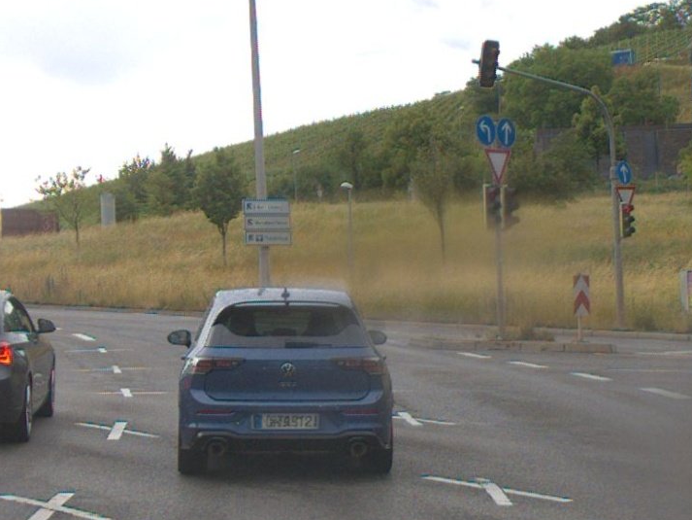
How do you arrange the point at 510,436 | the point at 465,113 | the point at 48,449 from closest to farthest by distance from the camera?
1. the point at 48,449
2. the point at 510,436
3. the point at 465,113

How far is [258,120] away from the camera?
5431cm

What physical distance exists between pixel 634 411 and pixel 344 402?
6.42m

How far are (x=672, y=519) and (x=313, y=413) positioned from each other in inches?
109

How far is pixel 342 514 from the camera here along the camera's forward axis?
1132cm

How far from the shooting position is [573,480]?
40.7 ft

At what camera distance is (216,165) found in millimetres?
73418

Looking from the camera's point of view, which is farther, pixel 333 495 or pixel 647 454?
pixel 647 454

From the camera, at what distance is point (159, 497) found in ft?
37.8

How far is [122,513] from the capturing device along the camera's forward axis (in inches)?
425

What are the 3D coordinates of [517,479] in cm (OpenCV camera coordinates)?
(137, 166, 1249)

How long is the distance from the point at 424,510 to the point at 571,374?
12.1 metres

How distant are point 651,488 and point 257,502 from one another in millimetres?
3075

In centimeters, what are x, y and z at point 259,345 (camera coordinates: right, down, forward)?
(-65, 61, 1177)

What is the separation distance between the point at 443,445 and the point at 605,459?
5.77 feet

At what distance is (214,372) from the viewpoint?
38.4 ft

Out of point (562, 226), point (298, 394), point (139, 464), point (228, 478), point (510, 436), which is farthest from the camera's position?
point (562, 226)

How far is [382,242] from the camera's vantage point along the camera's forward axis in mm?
75224

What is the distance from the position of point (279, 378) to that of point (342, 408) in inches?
20.3

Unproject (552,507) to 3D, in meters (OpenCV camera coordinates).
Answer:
(1.45, 1.65, 10.99)

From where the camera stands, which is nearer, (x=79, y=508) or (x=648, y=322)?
(x=79, y=508)

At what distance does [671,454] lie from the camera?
14029 millimetres

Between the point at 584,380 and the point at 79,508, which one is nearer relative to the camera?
the point at 79,508
